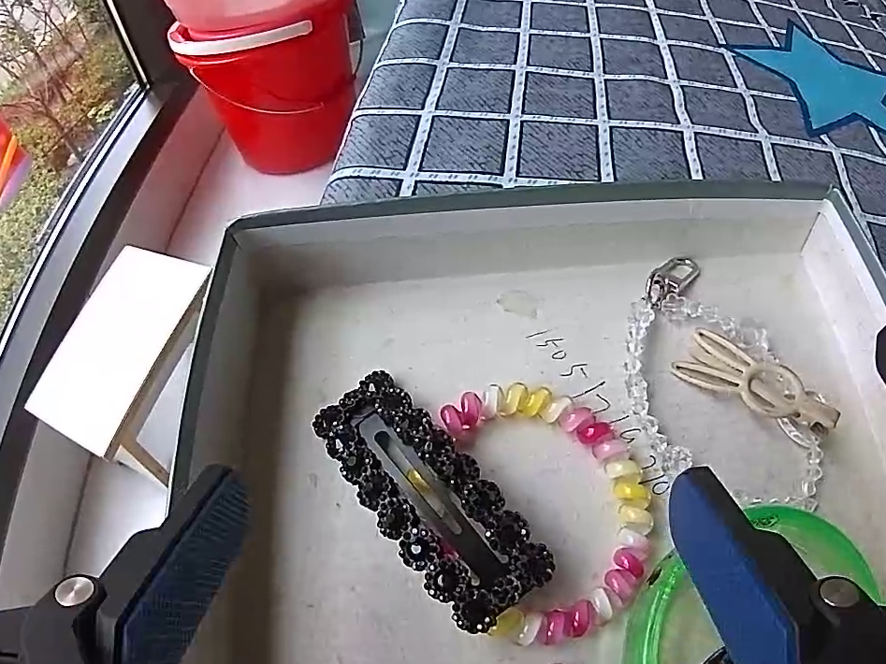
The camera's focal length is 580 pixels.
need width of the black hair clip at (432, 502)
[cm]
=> 2.9 centimeters
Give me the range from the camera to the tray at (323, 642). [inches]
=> 5.1 inches
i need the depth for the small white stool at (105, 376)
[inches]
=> 23.8 inches
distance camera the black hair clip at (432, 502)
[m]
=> 0.136 meters
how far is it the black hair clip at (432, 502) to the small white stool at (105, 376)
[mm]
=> 631 millimeters
